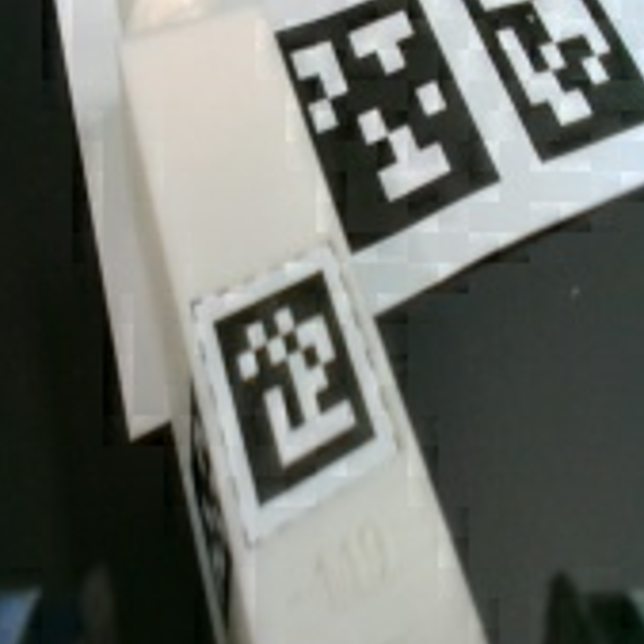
**What distance is the point at column 215, row 474 from the camera at?**
0.087 m

**How far away from the viewer does the point at column 116, row 249 sit?**
0.133 m

**Depth-wise, the point at column 207, row 440 or the point at column 299, row 40: which comes first?**
the point at column 207, row 440

**Tell me the distance from the camera to the point at column 409, row 62.**
0.172 m

